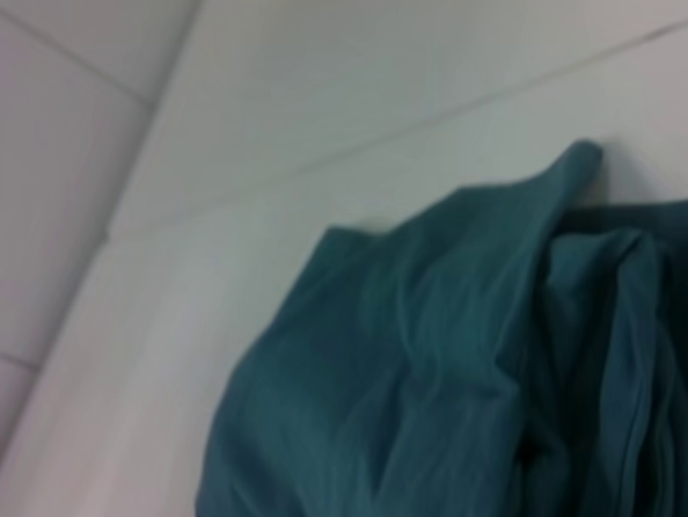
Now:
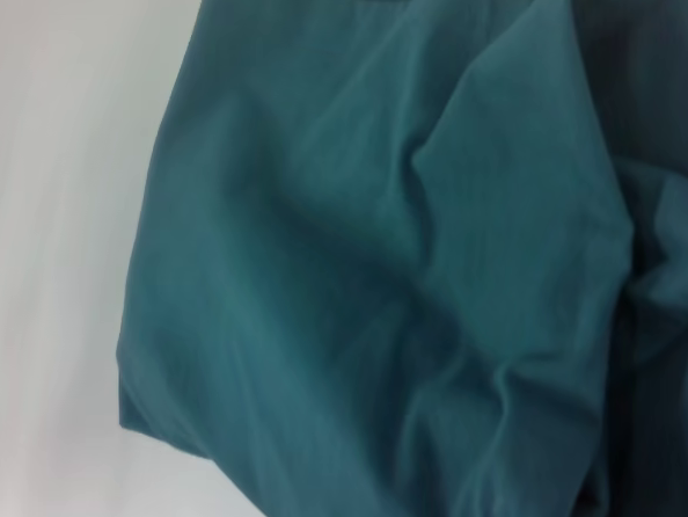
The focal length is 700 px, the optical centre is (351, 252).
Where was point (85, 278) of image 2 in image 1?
[186, 464]
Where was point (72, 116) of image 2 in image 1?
[199, 324]
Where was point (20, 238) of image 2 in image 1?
[140, 424]
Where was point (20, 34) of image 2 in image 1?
[170, 256]
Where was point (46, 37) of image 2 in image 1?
[190, 261]
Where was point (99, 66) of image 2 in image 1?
[226, 286]
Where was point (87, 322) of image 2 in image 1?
[182, 505]
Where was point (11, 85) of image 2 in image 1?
[156, 296]
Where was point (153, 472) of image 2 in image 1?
out of view
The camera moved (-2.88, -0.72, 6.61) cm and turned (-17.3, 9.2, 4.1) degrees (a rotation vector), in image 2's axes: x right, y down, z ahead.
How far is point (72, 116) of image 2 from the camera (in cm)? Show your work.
In image 1: (199, 324)
Lens distortion: small
Corrected for the turn = (199, 324) rotated by (17.3, -9.2, -4.1) degrees = (71, 124)
Parallax in y = 124 − 116 = 8 px, too small to triangulate
Depth ≈ 48.7 cm
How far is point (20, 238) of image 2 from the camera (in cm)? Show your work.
In image 1: (140, 424)
Lens distortion: small
Corrected for the turn = (140, 424) rotated by (17.3, -9.2, -4.1) degrees = (24, 232)
Parallax in y = 232 − 238 = -6 px, too small to triangulate
Depth ≈ 50.3 cm
